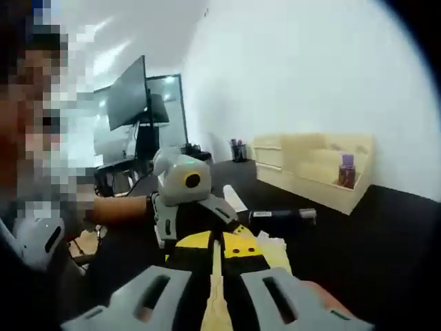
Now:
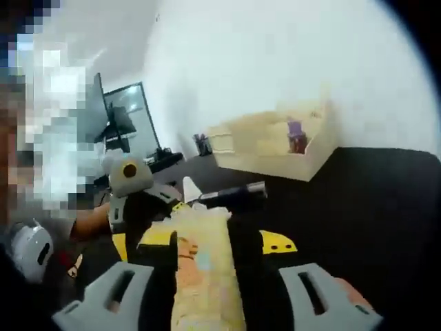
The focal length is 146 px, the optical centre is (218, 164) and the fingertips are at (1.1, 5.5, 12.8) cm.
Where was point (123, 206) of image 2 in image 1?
[175, 217]
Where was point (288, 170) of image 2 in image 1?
[332, 200]
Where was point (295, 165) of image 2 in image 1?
[339, 196]
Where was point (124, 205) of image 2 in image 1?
[176, 216]
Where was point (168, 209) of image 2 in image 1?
[225, 228]
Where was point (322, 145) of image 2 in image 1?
[364, 182]
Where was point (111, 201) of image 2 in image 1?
[156, 205]
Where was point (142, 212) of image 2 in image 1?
[190, 223]
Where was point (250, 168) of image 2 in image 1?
[291, 188]
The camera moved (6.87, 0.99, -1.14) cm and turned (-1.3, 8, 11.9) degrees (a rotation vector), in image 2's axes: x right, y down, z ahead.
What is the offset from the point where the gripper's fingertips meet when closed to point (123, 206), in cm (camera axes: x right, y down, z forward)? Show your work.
Match in image 1: (175, 217)
Lens distortion: too large to triangulate
Depth by eye ≈ 18.2 cm
Right of the camera ≈ -14.5 cm
Down from the camera ≈ 6.4 cm
From the fingertips = (right, down, depth) − fingertips = (-14.5, 6.4, 18.2) − (1.1, 5.5, 12.8) = (-15.6, 0.9, 5.4) cm
Between the fingers? no
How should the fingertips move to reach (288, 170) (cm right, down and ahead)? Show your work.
Match in image 1: (332, 200)
Lens distortion: too large to triangulate
Depth by eye ≈ 26.2 cm
Right of the camera ≈ 13.6 cm
Down from the camera ≈ 1.1 cm
From the fingertips = (right, down, depth) − fingertips = (13.6, 1.1, 26.2) − (1.1, 5.5, 12.8) = (12.5, -4.4, 13.4) cm
Between the fingers? no
